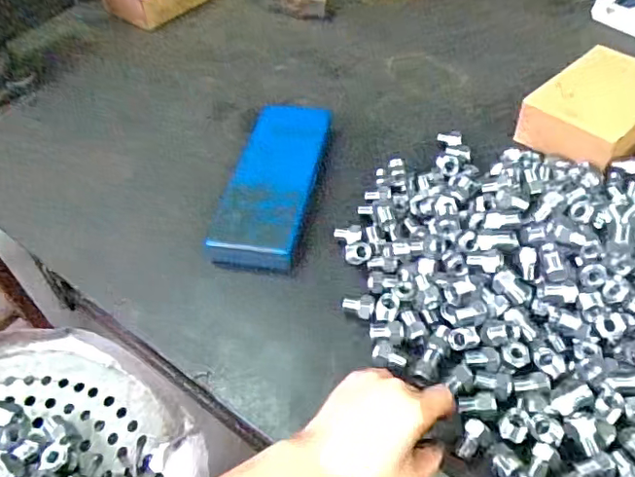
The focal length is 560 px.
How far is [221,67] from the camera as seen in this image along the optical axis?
0.854 meters

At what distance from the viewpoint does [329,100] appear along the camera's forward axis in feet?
2.467

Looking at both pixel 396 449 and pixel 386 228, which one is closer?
pixel 396 449

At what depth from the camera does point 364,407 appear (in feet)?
1.256

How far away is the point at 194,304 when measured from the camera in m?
0.553

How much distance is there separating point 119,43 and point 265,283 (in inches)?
22.36

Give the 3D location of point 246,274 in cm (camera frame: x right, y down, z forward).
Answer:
(-7.1, 3.6, 56.1)

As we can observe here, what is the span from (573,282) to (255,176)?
34.0 centimetres

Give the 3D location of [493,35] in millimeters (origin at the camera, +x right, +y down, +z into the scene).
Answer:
(272, -313, 863)

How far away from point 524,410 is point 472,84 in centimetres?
50.1

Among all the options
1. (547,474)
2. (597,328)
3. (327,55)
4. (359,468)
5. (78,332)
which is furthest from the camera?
(327,55)

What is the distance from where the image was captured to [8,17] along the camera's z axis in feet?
2.618

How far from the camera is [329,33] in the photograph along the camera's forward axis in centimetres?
89.4

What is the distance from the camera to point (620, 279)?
482 millimetres

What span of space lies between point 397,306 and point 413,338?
33mm

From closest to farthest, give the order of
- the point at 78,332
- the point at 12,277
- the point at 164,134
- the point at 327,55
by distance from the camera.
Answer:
the point at 78,332
the point at 164,134
the point at 327,55
the point at 12,277

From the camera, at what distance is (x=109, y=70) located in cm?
87.4

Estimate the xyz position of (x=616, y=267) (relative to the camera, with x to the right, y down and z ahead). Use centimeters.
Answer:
(25.6, 2.5, 48.0)

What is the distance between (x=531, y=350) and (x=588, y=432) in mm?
78

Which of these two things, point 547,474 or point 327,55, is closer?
point 547,474

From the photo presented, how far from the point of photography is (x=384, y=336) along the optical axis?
489 millimetres

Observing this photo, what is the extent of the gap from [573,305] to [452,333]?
105 mm

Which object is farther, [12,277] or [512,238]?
[12,277]
